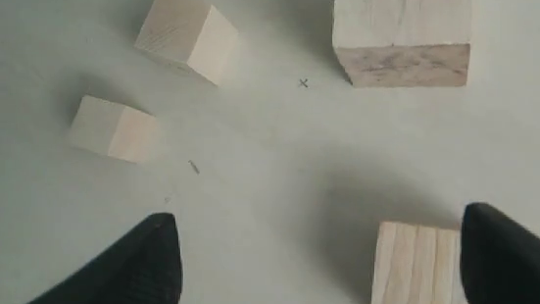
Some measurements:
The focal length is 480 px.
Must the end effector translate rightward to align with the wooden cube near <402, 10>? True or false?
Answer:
true
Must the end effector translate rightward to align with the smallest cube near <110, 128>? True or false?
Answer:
false
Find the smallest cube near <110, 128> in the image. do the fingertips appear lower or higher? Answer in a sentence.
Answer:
In the image, the fingertips appear lower than the smallest cube near <110, 128>.
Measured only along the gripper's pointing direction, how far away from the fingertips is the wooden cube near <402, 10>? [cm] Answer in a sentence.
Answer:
The gripper's remaining advance to be level with the wooden cube near <402, 10> is 17.2 centimetres.
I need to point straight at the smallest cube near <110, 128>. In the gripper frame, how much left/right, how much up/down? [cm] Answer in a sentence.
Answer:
Aligning the claw with the smallest cube near <110, 128> in the tool frame takes 14.5 centimetres to the left and 6.2 centimetres down.
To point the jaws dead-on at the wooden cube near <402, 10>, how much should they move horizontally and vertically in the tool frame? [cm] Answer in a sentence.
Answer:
The alignment correction needed for the wooden cube near <402, 10> in the gripper's own frame is 5.1 centimetres to the right and 3.1 centimetres up.
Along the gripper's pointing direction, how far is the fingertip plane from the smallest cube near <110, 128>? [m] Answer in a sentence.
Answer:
Measured along the approach axis, the fingertips are short of the smallest cube near <110, 128> by 0.225 metres.
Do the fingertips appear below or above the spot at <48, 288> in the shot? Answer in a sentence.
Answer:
The fingertips appear above the spot at <48, 288> in the shot.
